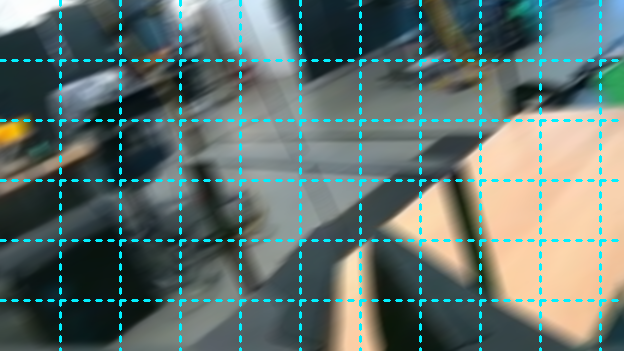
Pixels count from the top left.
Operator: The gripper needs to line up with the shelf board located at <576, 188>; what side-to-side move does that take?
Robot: 20.0 cm to the right
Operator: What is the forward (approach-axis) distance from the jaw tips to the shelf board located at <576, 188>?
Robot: 25.5 cm
